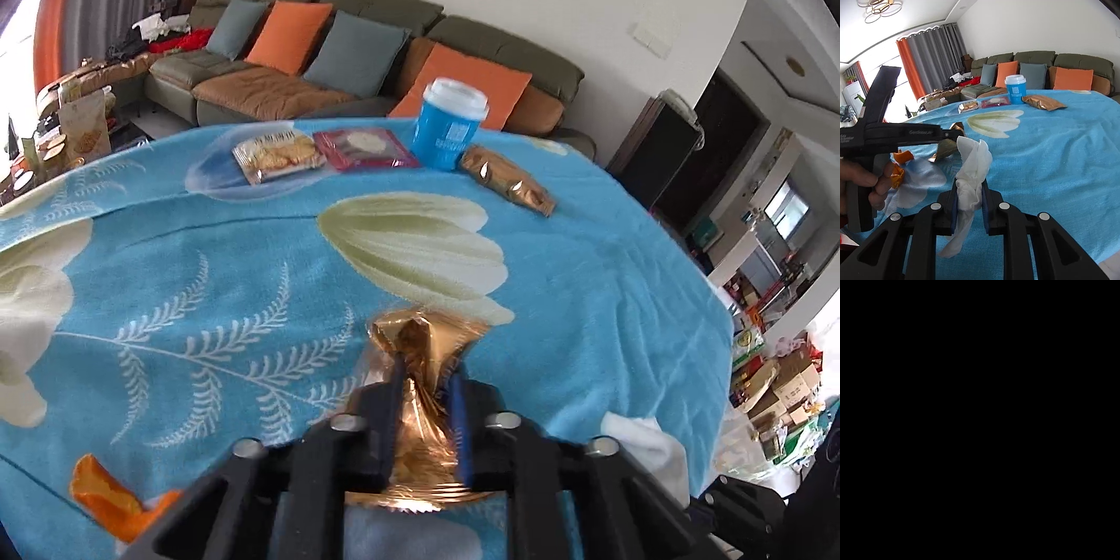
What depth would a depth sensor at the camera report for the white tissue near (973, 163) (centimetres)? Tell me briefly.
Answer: Approximately 10.6 centimetres.
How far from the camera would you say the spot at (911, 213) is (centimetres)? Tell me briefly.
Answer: 13.5 centimetres.
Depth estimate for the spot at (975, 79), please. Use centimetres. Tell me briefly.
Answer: 257.4 centimetres from the camera.
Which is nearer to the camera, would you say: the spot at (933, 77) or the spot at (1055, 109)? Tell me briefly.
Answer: The nearer one is the spot at (1055, 109).
